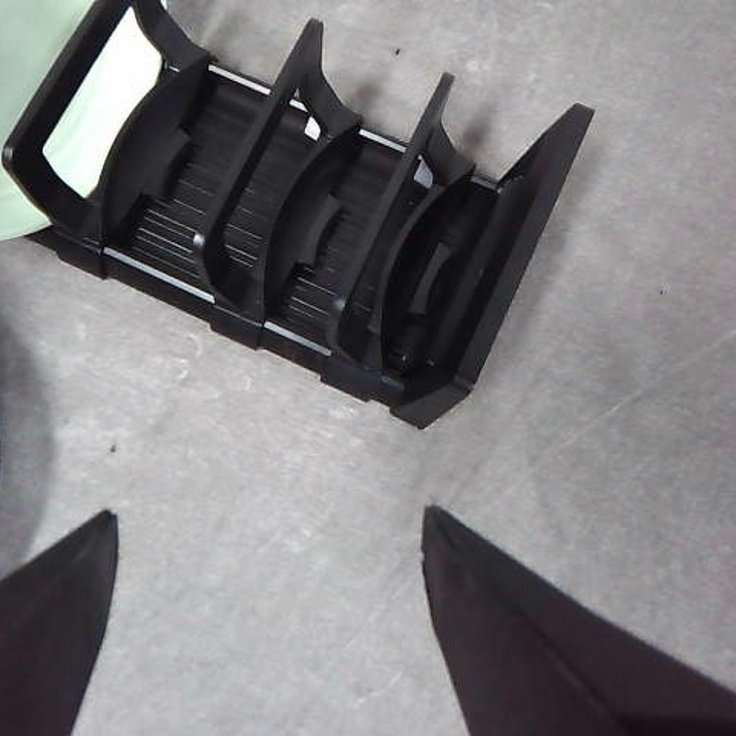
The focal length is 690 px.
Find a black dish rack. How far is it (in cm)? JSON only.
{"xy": [341, 249], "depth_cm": 31.9}
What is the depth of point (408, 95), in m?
0.342
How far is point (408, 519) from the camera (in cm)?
29.3
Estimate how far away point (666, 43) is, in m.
0.348
